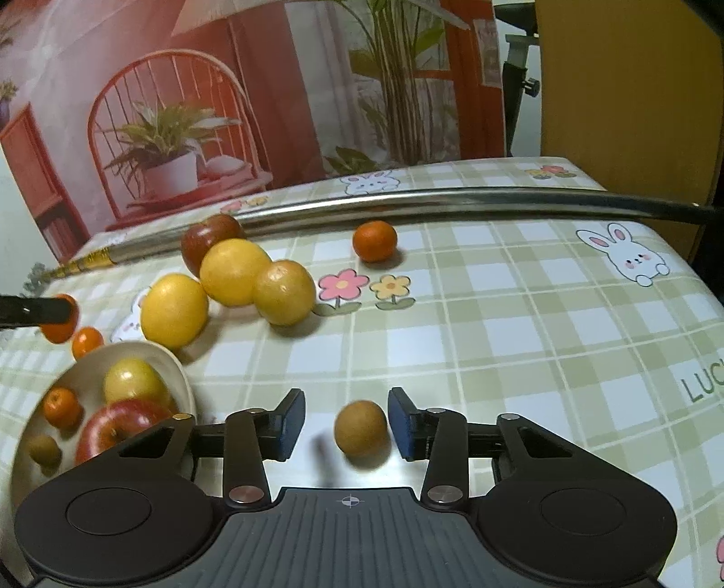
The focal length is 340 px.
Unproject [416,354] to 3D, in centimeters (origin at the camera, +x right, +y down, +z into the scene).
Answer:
(4.2, 2.3, 20.9)

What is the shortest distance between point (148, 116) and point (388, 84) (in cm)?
48.9

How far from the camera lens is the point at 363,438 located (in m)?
0.14

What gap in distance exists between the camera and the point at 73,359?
0.900 ft

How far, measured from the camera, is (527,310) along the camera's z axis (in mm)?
215

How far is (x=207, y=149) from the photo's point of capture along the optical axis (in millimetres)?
597

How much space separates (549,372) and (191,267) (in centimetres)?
30.0

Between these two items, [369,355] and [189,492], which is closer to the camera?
[189,492]

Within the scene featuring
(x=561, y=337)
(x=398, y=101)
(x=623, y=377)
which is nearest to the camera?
(x=623, y=377)

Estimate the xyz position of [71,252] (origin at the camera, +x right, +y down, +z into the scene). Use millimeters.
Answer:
(-793, -186, 717)

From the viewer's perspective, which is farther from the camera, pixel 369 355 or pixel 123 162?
pixel 123 162

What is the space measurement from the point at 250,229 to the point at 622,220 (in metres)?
0.41

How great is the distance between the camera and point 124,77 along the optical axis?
0.45m

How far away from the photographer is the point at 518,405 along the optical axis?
168mm

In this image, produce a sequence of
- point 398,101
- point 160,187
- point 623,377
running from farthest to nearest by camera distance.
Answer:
1. point 160,187
2. point 398,101
3. point 623,377

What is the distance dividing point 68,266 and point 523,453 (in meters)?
0.65

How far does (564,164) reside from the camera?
1.295 ft

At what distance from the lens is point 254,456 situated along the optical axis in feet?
0.23

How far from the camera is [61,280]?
0.43 m

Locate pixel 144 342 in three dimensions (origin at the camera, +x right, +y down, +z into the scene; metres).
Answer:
(-0.153, 0.019, 0.221)

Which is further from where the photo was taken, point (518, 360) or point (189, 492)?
point (518, 360)

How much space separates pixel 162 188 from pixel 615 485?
83.0 cm

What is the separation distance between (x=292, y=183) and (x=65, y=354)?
54.2 centimetres
